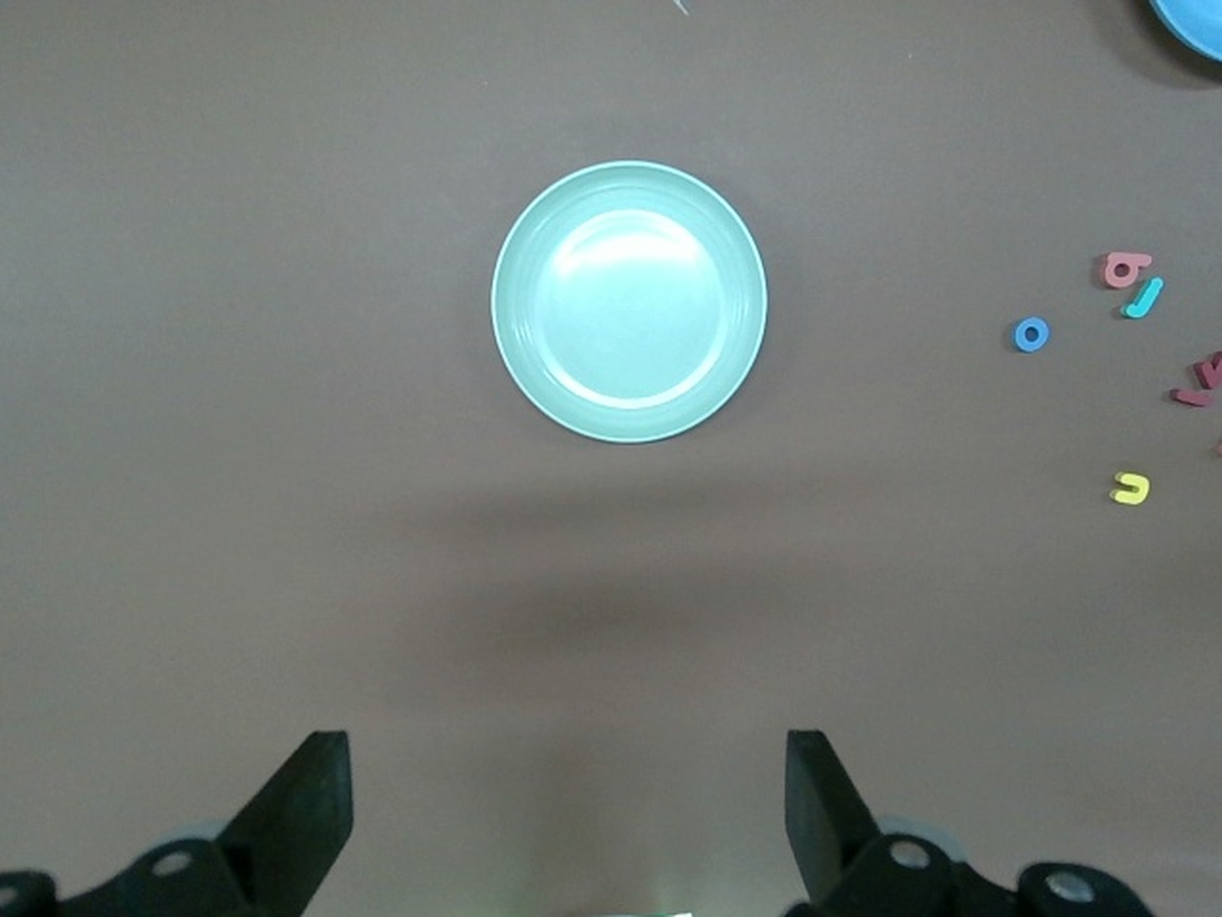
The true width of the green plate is 0.200 meters.
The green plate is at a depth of 0.551 meters.
